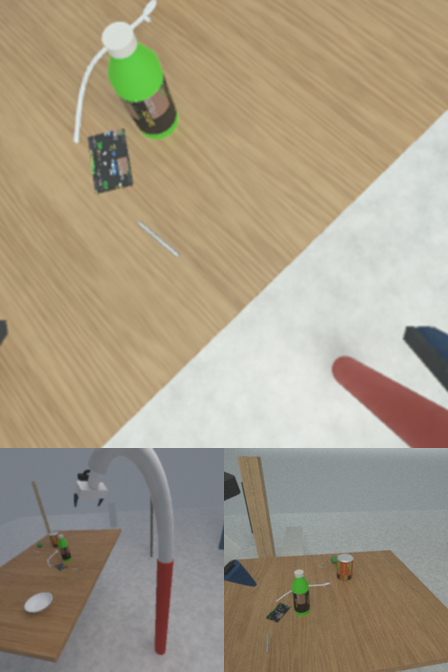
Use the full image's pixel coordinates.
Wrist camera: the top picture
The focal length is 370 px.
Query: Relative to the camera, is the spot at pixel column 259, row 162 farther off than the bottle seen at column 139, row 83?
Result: Yes
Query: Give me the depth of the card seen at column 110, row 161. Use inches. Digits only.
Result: 19.2
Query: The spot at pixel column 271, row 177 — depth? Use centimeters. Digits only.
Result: 47.5
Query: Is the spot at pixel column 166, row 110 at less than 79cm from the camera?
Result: Yes
